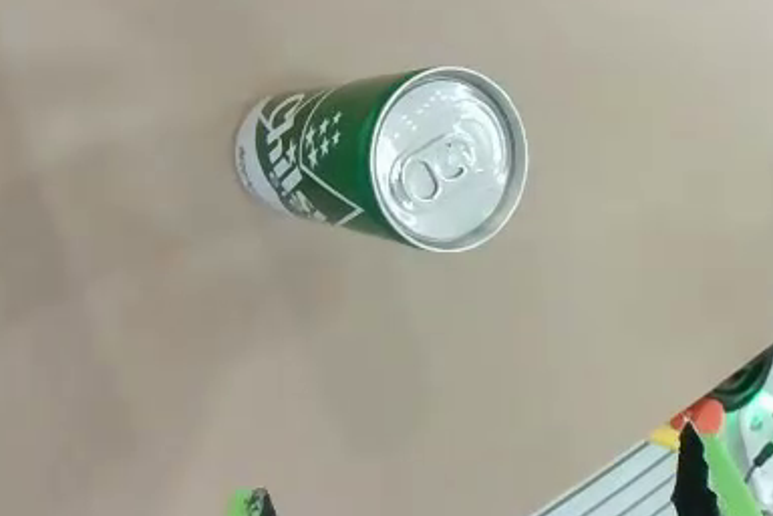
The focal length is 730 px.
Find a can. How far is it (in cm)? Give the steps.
Position in the image: (415, 158)
Edge pixels: (381, 77), (381, 236)
Span in the image = 236 - 77 = 159 px
Physical span ≈ 4.5 cm
Depth = focal length * physical span / span in the image = 730 * 4.5 / 159 = 20.7 cm
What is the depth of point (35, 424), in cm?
27.4
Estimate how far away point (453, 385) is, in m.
0.383
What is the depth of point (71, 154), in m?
0.265
